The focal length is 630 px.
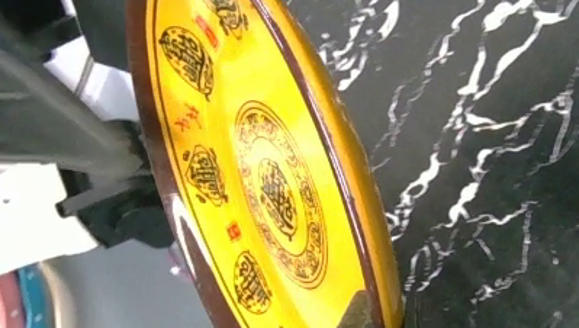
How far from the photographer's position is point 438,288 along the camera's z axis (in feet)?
1.330

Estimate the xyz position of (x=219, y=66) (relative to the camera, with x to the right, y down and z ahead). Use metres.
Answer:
(-0.018, -0.027, 0.182)

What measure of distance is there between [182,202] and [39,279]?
24.57 inches

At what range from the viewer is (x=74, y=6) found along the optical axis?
27.5 centimetres

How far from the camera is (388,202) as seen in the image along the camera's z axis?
0.443 meters

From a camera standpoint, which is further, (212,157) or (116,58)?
(116,58)

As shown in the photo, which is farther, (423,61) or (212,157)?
(423,61)

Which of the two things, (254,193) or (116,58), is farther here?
(116,58)

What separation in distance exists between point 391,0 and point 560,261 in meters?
0.220

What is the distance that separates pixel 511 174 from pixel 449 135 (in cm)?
5.4

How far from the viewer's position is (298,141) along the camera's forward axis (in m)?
0.159

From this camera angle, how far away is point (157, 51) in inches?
8.09

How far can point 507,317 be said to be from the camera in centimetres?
36.4

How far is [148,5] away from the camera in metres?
0.196

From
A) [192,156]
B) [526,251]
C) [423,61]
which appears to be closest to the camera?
[192,156]

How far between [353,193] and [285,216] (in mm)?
69

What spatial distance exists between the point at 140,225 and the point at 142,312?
0.246 m

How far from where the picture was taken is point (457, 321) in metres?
0.392

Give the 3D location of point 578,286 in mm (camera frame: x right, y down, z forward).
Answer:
(163, 69, 331)

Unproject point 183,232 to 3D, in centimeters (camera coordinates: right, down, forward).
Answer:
(-3.7, 2.5, 23.4)

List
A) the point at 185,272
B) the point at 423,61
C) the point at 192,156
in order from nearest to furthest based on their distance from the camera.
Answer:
the point at 192,156 → the point at 423,61 → the point at 185,272

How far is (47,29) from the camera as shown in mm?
275

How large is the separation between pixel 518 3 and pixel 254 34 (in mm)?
271
